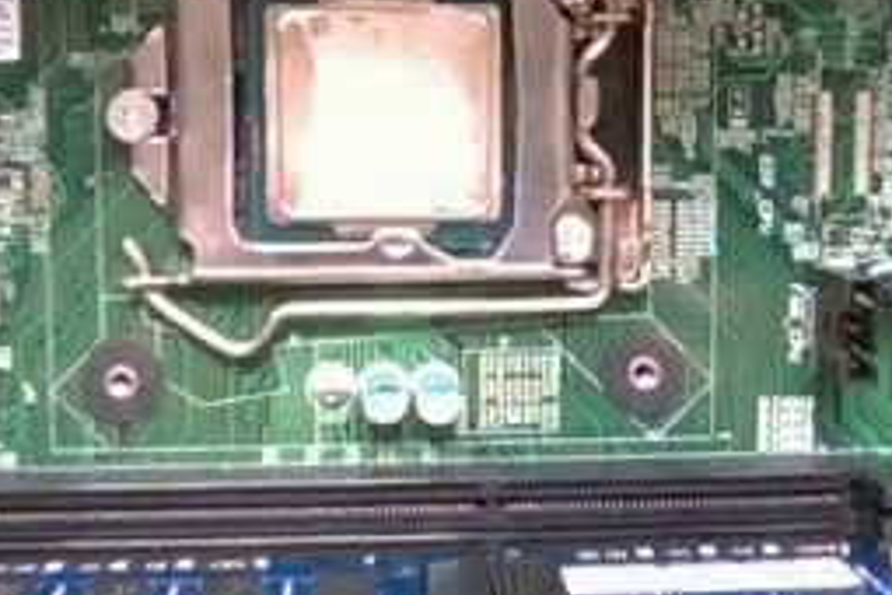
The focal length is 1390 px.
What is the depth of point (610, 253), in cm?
19.6
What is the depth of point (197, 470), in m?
0.198
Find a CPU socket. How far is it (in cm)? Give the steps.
Position in the image: (400, 127)
Edges: (129, 158), (650, 131)
Size in pixels = √((650 − 129)² + (158 − 131)²) = 522 px
Physical size ≈ 7.4 cm
Depth = focal length × physical size ÷ size in pixels = 1390 × 7.4 ÷ 522 = 19.7 cm
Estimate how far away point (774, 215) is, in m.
0.200
